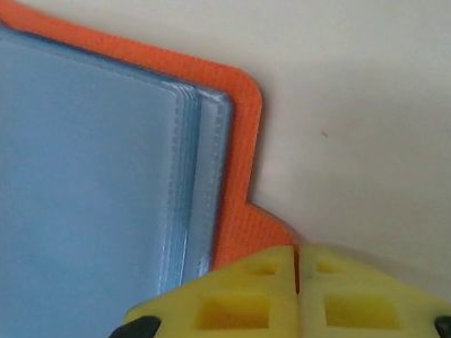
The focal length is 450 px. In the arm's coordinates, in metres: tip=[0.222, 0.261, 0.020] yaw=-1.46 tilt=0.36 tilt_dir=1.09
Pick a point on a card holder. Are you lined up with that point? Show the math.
Card holder: pixel (83, 143)
Where the gripper would land: (305, 249)
Gap right in the picture ≈ -0.051 m
Gap up in the picture ≈ 0.023 m
Picture right, in the arm's axes = (cos(yaw), sin(yaw)) = (cos(-1.46), sin(-1.46)) = (0.111, -0.994)
Picture up, in the arm's axes = (-sin(yaw), cos(yaw)) = (0.994, 0.111)
Move = gap right · picture right + gap up · picture up = -0.051 · (0.111, -0.994) + 0.023 · (0.994, 0.111) = (0.017, 0.053) m
Goal = tip + move = (0.222, 0.261) + (0.017, 0.053) = (0.239, 0.314) m
Length of the move = √(0.017² + 0.053²) = 0.056 m
Lined up (within 0.02 m)? 0.056 ≥ 0.02, so no
